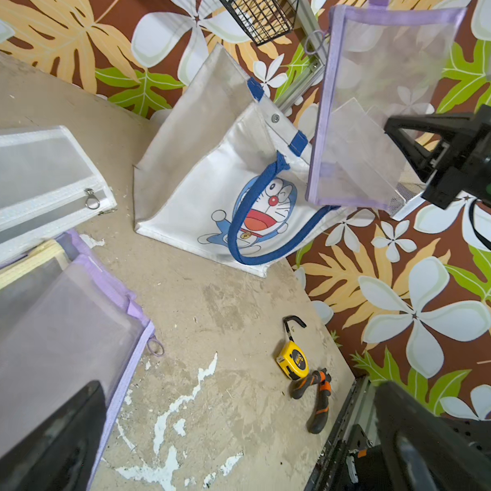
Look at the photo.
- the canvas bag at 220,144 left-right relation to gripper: left
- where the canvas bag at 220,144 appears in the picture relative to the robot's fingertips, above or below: above
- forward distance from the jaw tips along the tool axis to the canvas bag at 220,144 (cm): 29.3
